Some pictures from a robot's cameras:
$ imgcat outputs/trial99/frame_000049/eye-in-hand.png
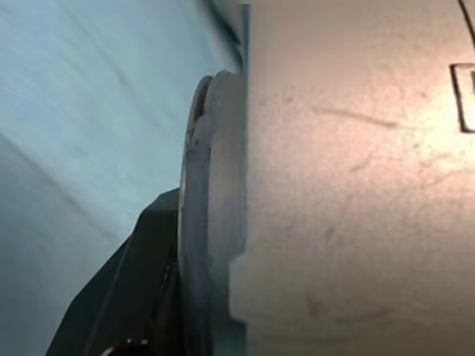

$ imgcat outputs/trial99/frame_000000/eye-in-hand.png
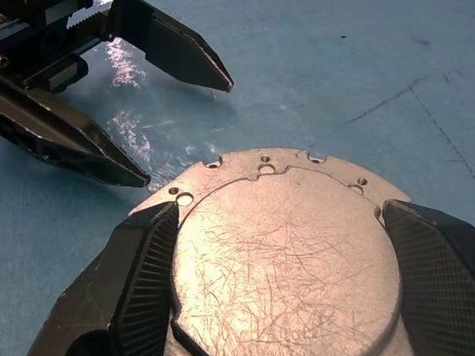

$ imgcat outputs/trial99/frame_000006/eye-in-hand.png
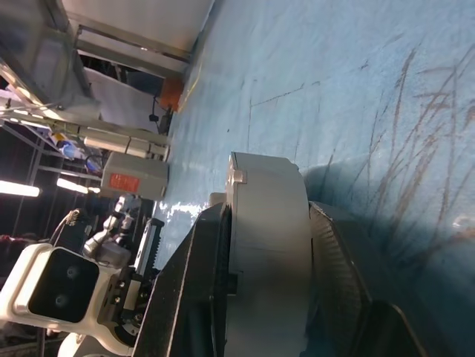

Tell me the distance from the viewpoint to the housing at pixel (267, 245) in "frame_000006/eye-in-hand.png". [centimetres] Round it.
Somewhere near 9 cm.

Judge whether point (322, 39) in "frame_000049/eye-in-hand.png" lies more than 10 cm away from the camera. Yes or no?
No

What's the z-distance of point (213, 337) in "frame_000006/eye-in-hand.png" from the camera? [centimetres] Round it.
6 cm, roughly.

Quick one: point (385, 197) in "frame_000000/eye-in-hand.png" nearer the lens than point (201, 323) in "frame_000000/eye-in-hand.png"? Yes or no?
No

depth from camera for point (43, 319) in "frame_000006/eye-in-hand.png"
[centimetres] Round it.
17 cm from the camera.

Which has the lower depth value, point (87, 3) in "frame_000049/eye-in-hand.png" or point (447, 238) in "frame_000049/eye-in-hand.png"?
The nearer one is point (447, 238) in "frame_000049/eye-in-hand.png".

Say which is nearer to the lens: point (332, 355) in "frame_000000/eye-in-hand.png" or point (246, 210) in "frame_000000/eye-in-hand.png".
Point (332, 355) in "frame_000000/eye-in-hand.png" sits closer.

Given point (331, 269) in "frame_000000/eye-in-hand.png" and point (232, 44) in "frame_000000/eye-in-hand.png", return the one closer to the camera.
Should be point (331, 269) in "frame_000000/eye-in-hand.png".

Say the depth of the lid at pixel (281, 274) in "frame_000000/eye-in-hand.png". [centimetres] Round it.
Looks like 9 cm.

